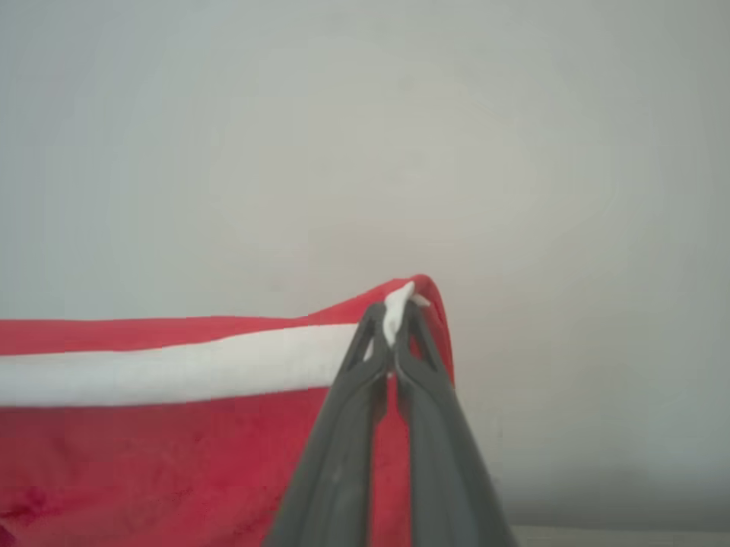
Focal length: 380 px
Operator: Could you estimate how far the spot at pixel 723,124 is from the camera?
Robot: About 0.226 m.
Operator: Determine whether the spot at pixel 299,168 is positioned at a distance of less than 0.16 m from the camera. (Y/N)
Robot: N.
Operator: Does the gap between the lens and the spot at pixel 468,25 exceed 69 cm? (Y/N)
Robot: N.
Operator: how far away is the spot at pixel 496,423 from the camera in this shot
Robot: About 0.399 m.
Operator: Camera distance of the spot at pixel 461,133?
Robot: About 0.296 m.
